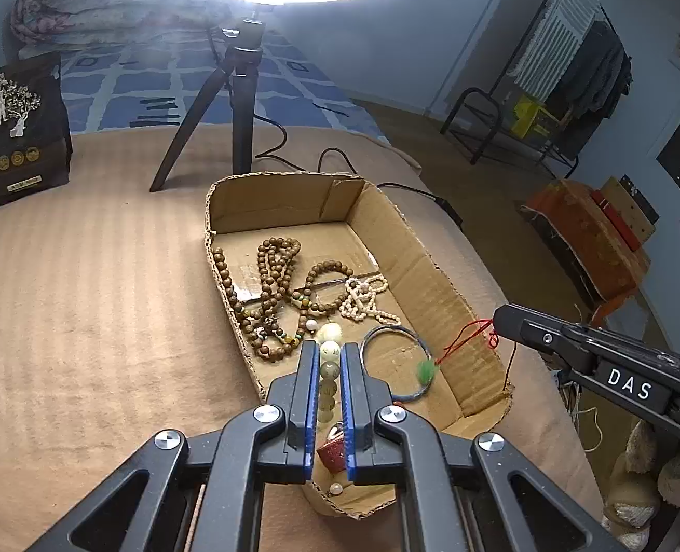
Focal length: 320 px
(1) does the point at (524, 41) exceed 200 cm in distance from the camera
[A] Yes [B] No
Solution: B
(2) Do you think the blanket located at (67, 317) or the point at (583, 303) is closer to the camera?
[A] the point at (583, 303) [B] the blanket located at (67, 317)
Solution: B
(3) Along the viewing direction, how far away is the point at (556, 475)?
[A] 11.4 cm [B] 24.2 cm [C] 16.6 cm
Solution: B
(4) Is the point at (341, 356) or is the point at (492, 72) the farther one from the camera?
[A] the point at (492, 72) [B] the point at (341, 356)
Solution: A
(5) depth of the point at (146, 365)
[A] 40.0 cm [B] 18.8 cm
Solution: B
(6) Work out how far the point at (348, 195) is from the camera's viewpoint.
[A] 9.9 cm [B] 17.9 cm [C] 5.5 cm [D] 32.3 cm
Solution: D
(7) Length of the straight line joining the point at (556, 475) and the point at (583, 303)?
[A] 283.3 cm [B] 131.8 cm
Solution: B
